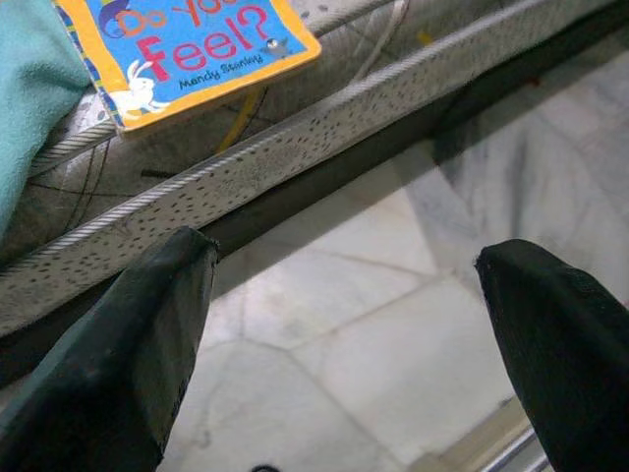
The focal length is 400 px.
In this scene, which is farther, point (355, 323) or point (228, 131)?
point (355, 323)

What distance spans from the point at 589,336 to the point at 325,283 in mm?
651

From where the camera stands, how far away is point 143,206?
0.983 feet

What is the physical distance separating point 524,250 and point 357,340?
0.63m

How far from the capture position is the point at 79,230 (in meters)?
0.29

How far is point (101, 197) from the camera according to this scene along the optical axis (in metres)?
0.28

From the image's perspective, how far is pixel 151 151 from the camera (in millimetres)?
275

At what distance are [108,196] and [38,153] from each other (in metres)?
0.05

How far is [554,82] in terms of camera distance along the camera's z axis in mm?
907

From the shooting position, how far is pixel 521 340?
83 millimetres

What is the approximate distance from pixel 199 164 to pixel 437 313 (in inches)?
22.09

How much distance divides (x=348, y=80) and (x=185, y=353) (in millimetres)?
316

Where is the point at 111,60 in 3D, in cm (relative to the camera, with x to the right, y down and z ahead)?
(-13.0, -10.9, 25.4)

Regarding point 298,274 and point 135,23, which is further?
point 298,274

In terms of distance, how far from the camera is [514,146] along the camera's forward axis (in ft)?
2.81

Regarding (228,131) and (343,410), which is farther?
(343,410)

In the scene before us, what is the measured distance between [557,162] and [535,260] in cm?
92.7

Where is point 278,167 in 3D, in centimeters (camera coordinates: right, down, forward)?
(-3.5, -6.2, 38.1)

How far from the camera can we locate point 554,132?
2.891 feet

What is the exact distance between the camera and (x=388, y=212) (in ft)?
2.51

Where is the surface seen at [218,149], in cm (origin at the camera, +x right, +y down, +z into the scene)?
(-7.6, -6.5, 31.3)

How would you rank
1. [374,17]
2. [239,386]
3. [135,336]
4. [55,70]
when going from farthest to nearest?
[239,386] → [374,17] → [55,70] → [135,336]

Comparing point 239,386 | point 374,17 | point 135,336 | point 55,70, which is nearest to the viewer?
point 135,336
